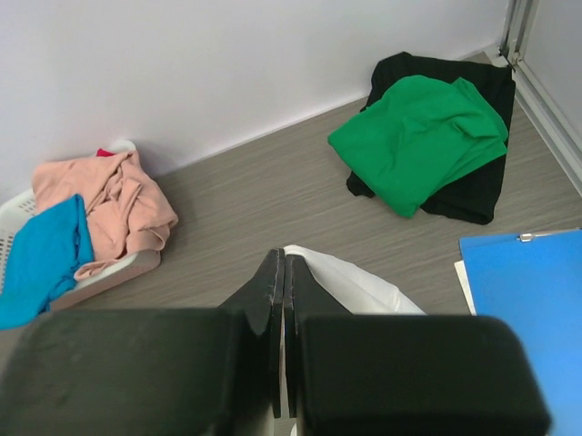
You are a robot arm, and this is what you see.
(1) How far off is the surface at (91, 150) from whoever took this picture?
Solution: approx. 663 millimetres
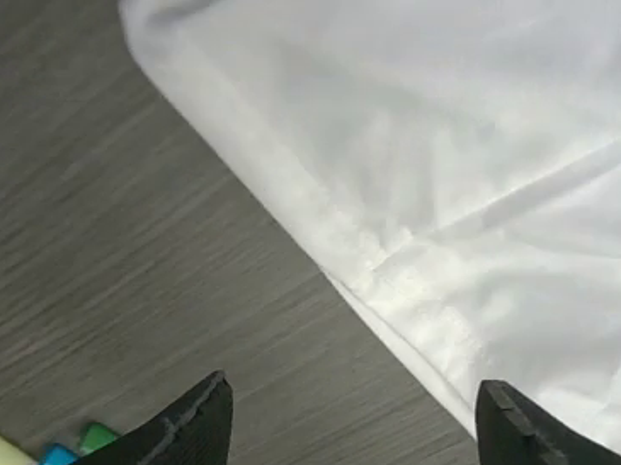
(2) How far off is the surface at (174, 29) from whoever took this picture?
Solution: approx. 203 millimetres
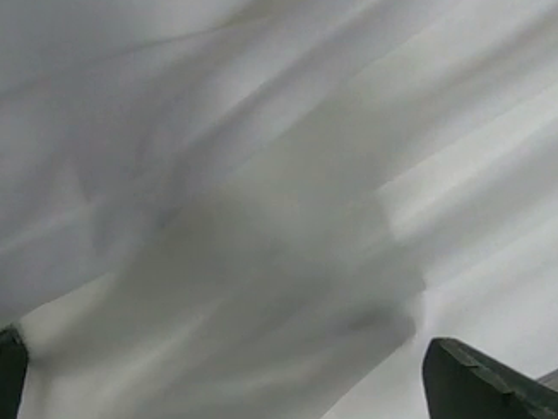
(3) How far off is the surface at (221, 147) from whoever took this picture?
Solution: approx. 140 millimetres
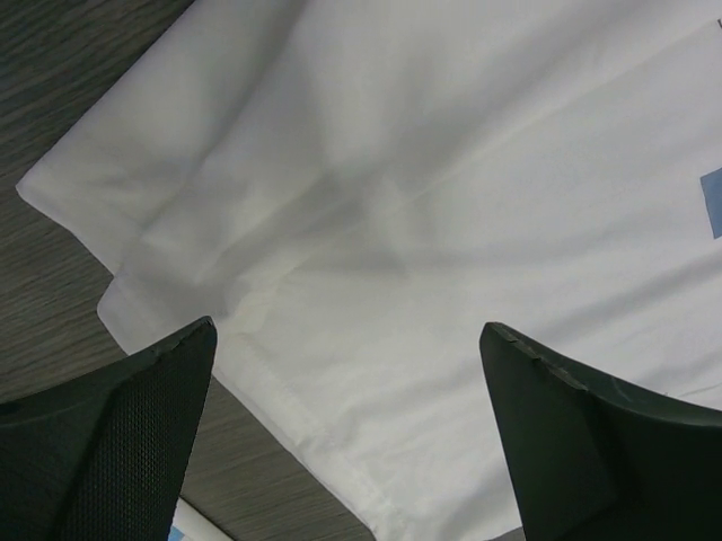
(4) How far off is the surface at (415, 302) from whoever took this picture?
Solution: approx. 201 millimetres
